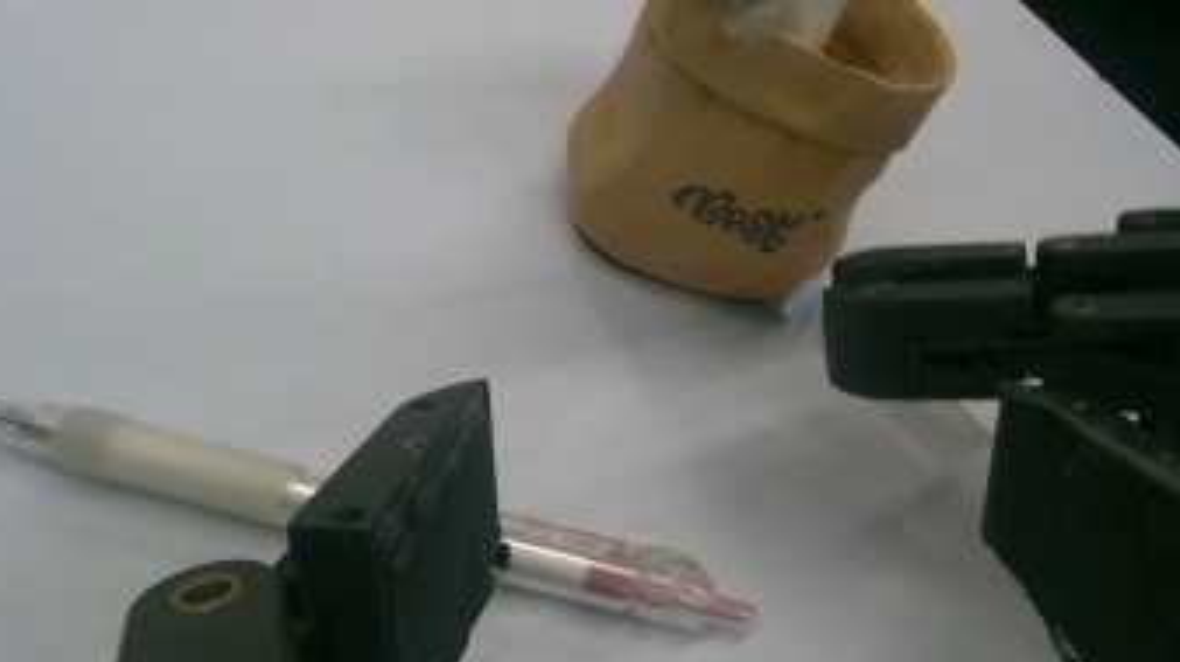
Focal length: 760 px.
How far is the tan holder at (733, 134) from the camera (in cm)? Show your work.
Physical size ≈ 6.9 cm
Edges: (632, 43), (860, 195)
Size in the image = √((860 - 632)² + (195 - 43)²) = 274 px
Distance from the camera = focal length · physical size / size in the image = 760 · 6.9 / 274 = 19.1 cm
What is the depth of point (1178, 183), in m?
0.423
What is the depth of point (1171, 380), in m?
0.108
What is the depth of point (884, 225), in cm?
28.6
